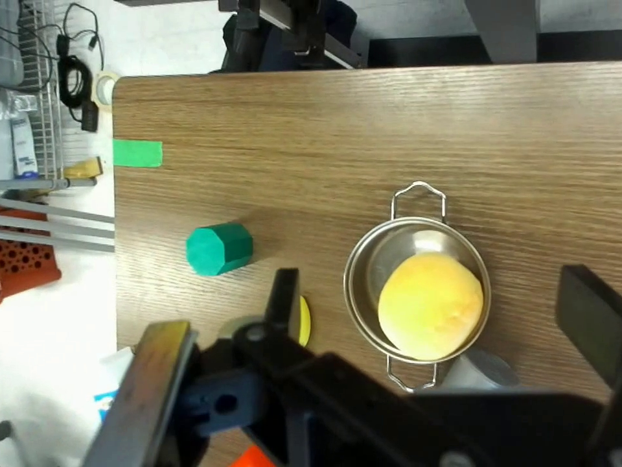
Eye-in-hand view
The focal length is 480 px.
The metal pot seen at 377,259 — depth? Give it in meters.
about 0.369 meters
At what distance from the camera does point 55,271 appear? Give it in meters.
about 1.636 meters
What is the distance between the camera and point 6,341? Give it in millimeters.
about 1855 millimeters
